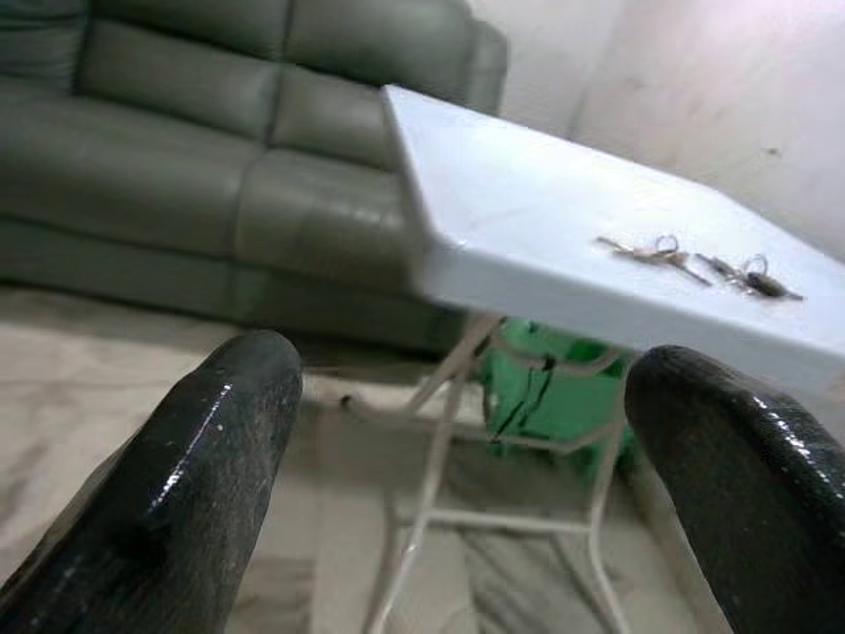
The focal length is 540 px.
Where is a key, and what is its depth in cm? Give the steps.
Pixel: (761, 283)
Opposite edges: (745, 275), (793, 299)
Size in the image = √((793 - 745)² + (299 - 275)²) = 54 px
Physical size ≈ 5.4 cm
Distance from the camera = focal length · physical size / size in the image = 540 · 5.4 / 54 = 54.0 cm
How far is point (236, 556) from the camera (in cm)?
7.4
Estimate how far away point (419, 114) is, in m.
0.708
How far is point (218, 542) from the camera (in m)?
0.066
